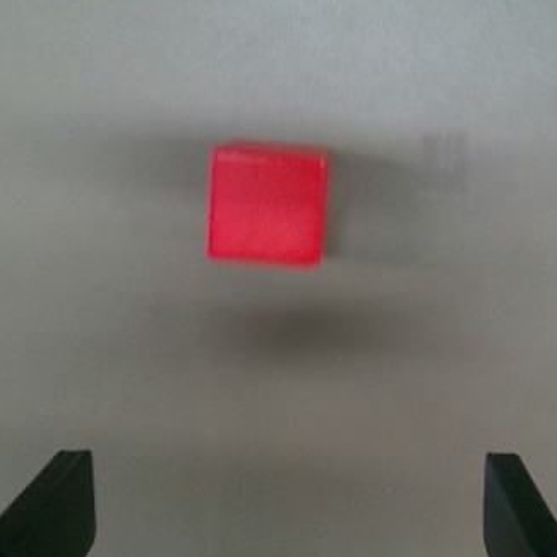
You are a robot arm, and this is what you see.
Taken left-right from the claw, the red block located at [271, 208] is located 1.6cm to the left.
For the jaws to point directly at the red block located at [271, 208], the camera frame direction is up.
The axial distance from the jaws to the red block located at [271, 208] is 13.1cm.
